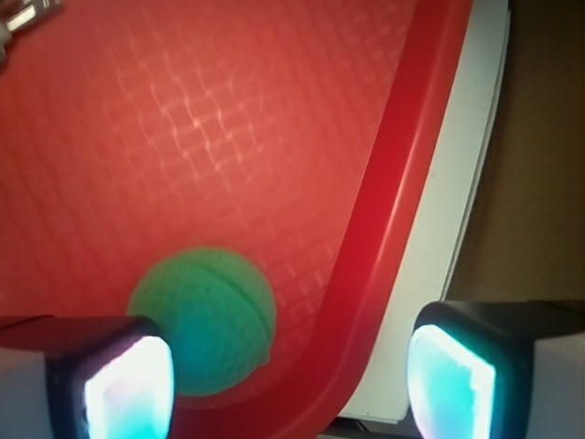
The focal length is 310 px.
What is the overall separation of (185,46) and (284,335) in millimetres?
113

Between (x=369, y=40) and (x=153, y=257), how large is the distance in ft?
0.387

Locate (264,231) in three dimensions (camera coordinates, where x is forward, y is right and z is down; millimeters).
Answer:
(115, -10, 4)

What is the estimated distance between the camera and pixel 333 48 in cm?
11.9

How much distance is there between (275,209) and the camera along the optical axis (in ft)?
0.380

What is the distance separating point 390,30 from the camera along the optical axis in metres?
0.123

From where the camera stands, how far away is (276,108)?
11.5cm

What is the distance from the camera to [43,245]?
0.094 m

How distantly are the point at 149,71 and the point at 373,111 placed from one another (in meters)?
0.085

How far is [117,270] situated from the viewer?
0.103 m

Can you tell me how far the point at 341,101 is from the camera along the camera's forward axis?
0.120 meters

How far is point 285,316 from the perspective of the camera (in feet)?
0.384

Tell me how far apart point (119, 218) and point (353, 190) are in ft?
0.285

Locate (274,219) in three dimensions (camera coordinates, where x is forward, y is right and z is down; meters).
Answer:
(0.116, -0.007, 0.000)

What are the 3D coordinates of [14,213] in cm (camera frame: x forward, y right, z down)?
(9.1, -9.2, -0.2)

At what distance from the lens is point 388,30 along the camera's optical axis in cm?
12.3

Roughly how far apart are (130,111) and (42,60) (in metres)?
0.033

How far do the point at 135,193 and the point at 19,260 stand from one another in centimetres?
4.5
